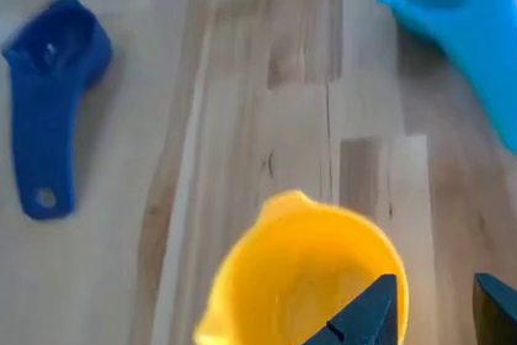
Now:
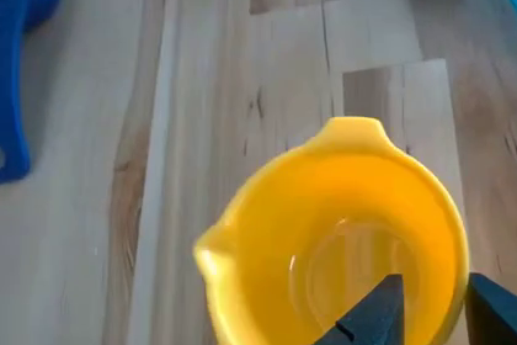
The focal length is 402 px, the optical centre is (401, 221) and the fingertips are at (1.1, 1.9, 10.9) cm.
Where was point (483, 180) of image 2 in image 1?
[451, 240]
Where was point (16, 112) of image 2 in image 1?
[69, 161]
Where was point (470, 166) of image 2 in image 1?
[441, 228]
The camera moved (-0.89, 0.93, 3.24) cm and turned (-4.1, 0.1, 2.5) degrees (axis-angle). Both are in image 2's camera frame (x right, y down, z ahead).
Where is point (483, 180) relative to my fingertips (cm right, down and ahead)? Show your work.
Same point in image 1: (451, 240)
Lens distortion: small
Corrected for the turn = (451, 240) rotated by (4.1, -0.1, -2.5) degrees = (450, 209)
Disparity in x = 450 - 483 = -33 px
Pixels from centre = 450 - 401 = 49 px
Depth = (focal length * move right - pixels from centre * move ahead) / disparity = (402 * (-0.89) - 49 * 3.24) / (-33) = (-357.78 - 158.76) / (-33) = -516.54 / (-33) = 15.7 cm
Right of the camera = (x - centre x) * depth / focal length = (483 - 401) * 15.7 / 402 = 3.2 cm
Down from the camera = (y - centre y) * depth / focal length = (180 - 221) * 15.7 / 402 = -1.6 cm
Offset = (right, down, depth) - fingertips = (3.2, -1.6, 15.7) - (1.1, 1.9, 10.9) = (2.1, -3.5, 4.8) cm
Is that point where the fingertips would close? no
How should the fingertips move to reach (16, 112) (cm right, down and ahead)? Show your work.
Same point in image 1: (69, 161)
Lens distortion: small
Corrected for the turn = (69, 161) rotated by (4.1, -0.1, -2.5) degrees = (61, 146)
Disparity in x = 61 - 16 = 45 px
Pixels from centre = 61 - 401 = -340 px
Depth = (focal length * move right - pixels from centre * move ahead) / disparity = (402 * (-0.89) - (-340) * 3.24) / 45 = (-357.78 - (-1101.6)) / 45 = 743.82 / 45 = 16.5 cm
Right of the camera: about -16.0 cm
Down from the camera: about -4.5 cm
Offset = (right, down, depth) - fingertips = (-16.0, -4.5, 16.5) - (1.1, 1.9, 10.9) = (-17.1, -6.4, 5.6) cm
Is that point where the fingertips would close? no
